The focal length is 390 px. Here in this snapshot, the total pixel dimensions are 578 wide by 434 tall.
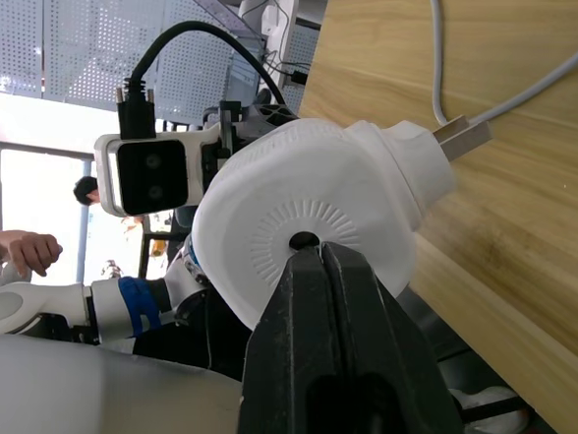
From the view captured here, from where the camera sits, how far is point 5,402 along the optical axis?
0.246 meters

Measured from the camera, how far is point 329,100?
64.4cm

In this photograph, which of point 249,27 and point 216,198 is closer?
point 216,198

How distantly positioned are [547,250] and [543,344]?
72 mm

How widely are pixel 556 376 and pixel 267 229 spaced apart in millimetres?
286

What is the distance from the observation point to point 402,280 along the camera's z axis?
0.379 ft

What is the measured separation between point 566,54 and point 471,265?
0.186 metres

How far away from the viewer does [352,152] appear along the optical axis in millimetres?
104

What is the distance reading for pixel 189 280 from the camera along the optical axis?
15.52 inches

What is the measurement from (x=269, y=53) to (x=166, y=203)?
2.781 ft

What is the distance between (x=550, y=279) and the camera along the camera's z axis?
0.286 m

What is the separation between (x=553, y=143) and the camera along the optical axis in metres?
0.292

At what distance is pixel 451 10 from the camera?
0.402 meters

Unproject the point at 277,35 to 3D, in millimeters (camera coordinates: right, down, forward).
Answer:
(-27, -449, 944)

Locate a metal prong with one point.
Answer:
[463, 137]

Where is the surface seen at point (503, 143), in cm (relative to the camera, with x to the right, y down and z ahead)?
(18.8, -6.4, 32.9)

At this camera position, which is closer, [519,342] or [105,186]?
[105,186]

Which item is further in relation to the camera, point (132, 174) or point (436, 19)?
point (436, 19)
